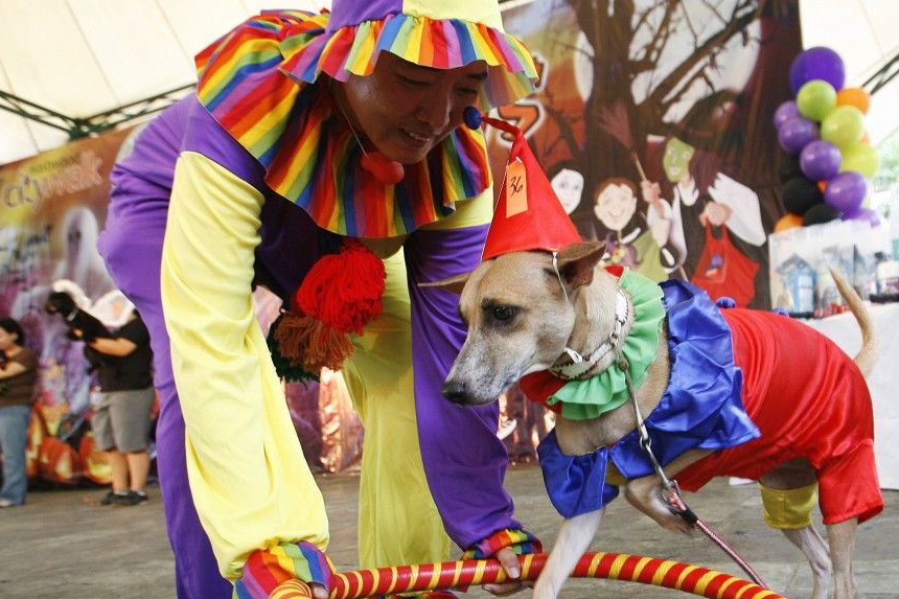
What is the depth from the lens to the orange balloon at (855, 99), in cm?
545.7
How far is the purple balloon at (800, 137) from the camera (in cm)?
574.2
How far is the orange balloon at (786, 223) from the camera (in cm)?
579.3
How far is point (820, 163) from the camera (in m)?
5.508
